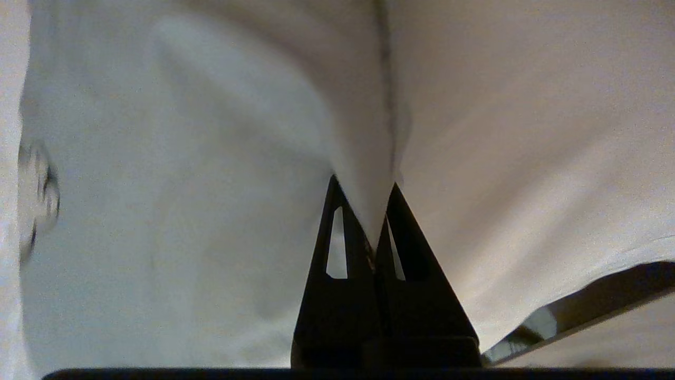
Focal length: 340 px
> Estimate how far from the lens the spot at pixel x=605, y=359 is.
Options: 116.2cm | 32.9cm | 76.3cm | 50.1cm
32.9cm
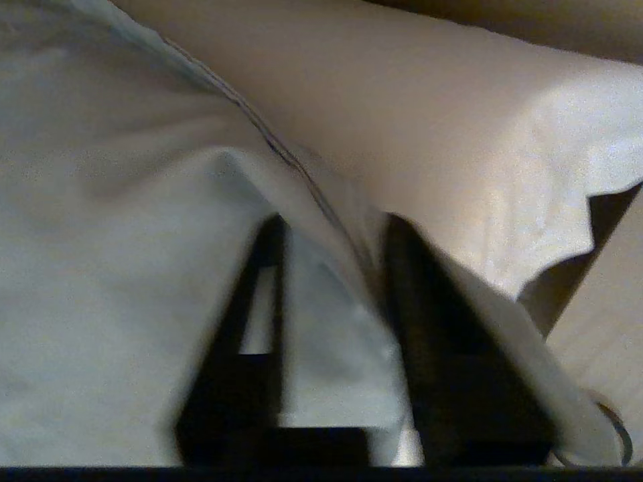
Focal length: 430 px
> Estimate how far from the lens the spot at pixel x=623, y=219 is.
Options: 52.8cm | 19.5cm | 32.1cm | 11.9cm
32.1cm
